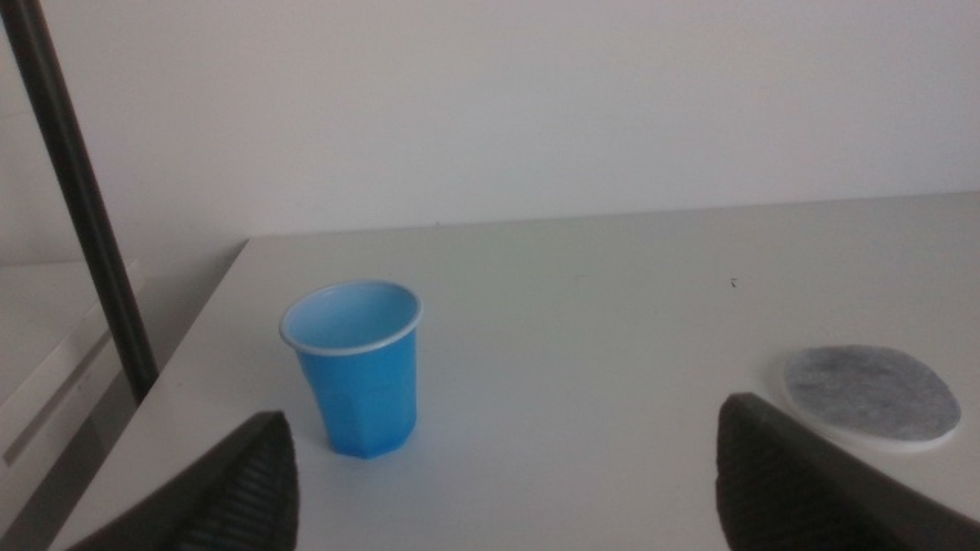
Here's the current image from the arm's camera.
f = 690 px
<question>Looking at the gripper, is the dark pole at (84,199) off to its left or its right?</question>
<answer>For the dark pole at (84,199), it's left.</answer>
<question>How far into the scene is the dark pole at (84,199), counting from the camera? Use centimeters.</question>
<answer>Its depth is about 39.8 centimeters.</answer>
